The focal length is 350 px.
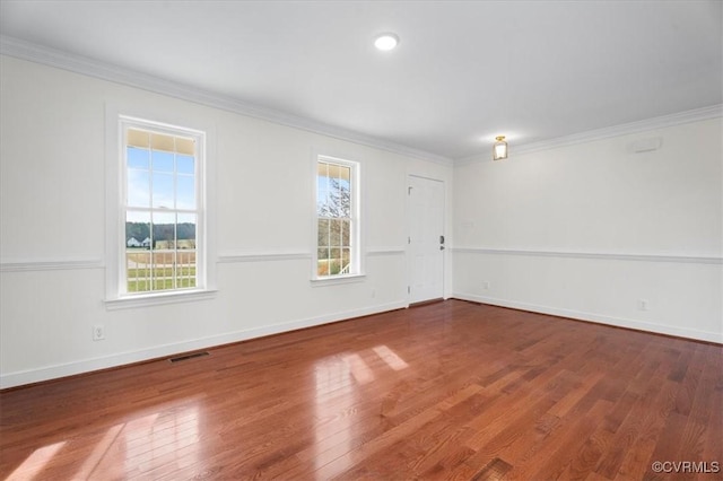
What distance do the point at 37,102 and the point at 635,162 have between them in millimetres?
6283

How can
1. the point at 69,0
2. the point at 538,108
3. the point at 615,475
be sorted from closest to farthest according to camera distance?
the point at 615,475
the point at 69,0
the point at 538,108

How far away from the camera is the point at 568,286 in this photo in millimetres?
5023

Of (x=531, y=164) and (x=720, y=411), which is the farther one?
(x=531, y=164)

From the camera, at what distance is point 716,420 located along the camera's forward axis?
89.5 inches

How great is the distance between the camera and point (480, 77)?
3.17 m

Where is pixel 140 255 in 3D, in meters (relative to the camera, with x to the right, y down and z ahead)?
(-2.10, 0.15, 3.30)

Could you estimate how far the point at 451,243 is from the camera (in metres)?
6.55

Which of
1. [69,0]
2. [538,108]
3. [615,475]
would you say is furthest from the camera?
[538,108]

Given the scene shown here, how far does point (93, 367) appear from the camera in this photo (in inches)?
117

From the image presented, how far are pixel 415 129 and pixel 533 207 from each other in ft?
7.58

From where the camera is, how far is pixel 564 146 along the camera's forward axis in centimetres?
505

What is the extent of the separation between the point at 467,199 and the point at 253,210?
396 cm

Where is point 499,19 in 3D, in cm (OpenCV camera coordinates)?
(93, -148, 233)

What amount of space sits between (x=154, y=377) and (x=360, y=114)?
341cm

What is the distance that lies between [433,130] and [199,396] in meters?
4.08

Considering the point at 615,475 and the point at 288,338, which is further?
the point at 288,338

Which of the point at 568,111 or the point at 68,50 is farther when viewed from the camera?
the point at 568,111

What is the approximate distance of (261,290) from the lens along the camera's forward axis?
13.2 ft

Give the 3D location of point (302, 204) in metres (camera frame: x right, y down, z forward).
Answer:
(-0.75, -0.45, 4.37)

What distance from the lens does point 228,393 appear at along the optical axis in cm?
263

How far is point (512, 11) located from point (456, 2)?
15.3 inches

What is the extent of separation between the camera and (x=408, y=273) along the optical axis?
5758mm
